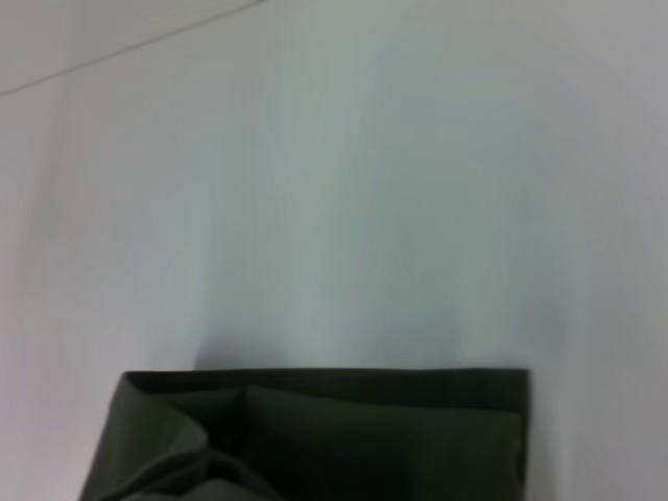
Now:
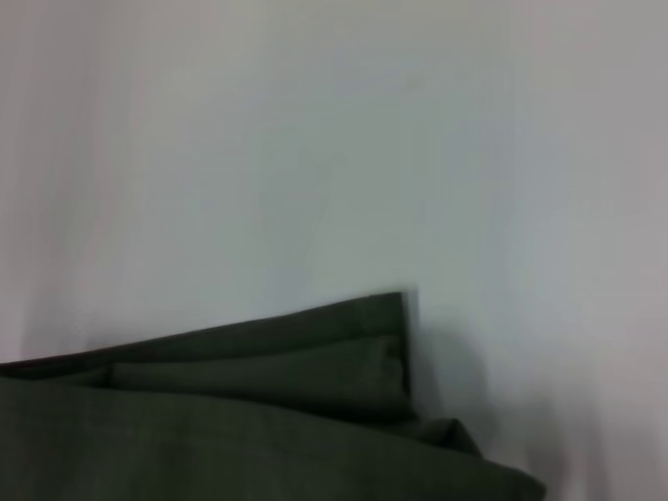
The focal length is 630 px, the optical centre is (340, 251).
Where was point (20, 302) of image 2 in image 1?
[150, 319]
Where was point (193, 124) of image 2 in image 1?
[325, 176]
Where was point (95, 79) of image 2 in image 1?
[233, 125]
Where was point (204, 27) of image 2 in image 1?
[341, 88]
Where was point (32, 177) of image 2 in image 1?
[168, 207]
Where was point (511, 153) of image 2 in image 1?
[641, 239]
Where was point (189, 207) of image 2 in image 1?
[317, 251]
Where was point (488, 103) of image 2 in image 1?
[620, 190]
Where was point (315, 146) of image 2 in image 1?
[444, 210]
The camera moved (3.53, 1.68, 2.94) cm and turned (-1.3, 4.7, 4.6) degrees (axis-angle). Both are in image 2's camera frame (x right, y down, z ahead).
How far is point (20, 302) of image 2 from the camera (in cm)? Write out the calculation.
In image 1: (150, 319)
Lens distortion: small
Without the rotation = (150, 319) rotated by (1.3, -4.7, -4.6) degrees = (98, 324)
Parallax in x = 98 − 20 = 78 px
Pixels from centre = 98 − 340 = -242 px
Depth = (focal length × move right − pixels from centre × move ahead) / parallax = (630 × 3.53 − (-242) × 2.94) / 78 = (2223.9 − (-711.48)) / 78 = 2935.38 / 78 = 37.6 cm
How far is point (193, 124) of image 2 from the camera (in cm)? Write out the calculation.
In image 1: (325, 176)
Lens distortion: small
Without the rotation = (325, 176) rotated by (1.3, -4.7, -4.6) degrees = (266, 165)
Parallax in x = 266 − 193 = 73 px
Pixels from centre = 266 − 340 = -74 px
Depth = (focal length × move right − pixels from centre × move ahead) / parallax = (630 × 3.53 − (-74) × 2.94) / 73 = (2223.9 − (-217.56)) / 73 = 2441.46 / 73 = 33.4 cm
